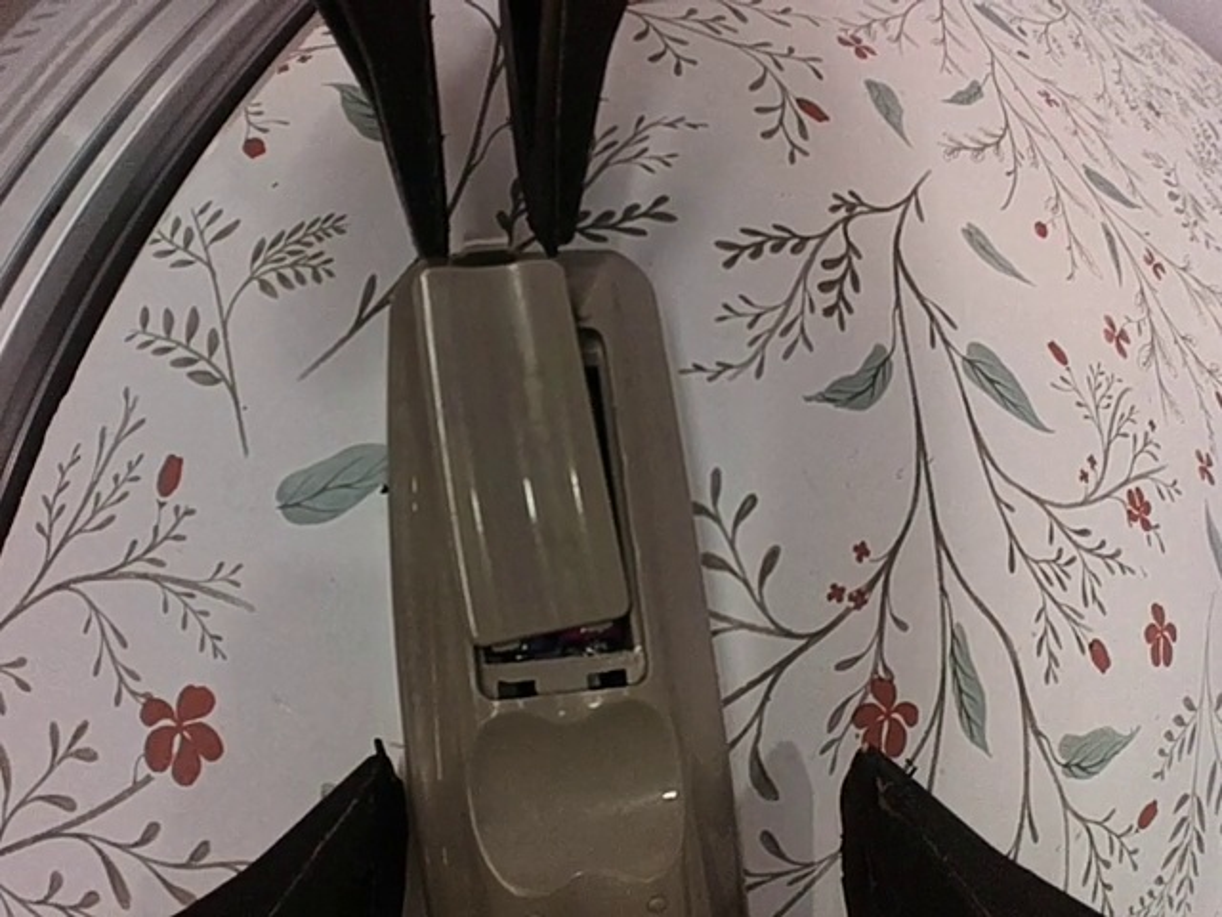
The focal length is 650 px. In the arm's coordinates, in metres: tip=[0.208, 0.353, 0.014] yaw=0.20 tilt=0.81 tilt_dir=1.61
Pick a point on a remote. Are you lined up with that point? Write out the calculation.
Remote: pixel (564, 803)
Spot straight below the gripper: (622, 787)
Gap right in the image: about -0.010 m
Gap up in the image: about 0.000 m
Image right, in the arm's axes = (cos(yaw), sin(yaw)) = (cos(0.20), sin(0.20)) = (0.980, 0.199)
Image up, in the arm's axes = (-sin(yaw), cos(yaw)) = (-0.199, 0.980)
Move = gap right * image right + gap up * image up = -0.010 * (0.980, 0.199) + 0.000 * (-0.199, 0.980) = (-0.010, -0.002) m
Target = tip + move = (0.208, 0.353) + (-0.010, -0.002) = (0.198, 0.351) m
Length of the move = sqrt((-0.010)^2 + (-0.002)^2) = 0.010 m
Lined up (within 0.02 m)? 0.010 < 0.02, so yes
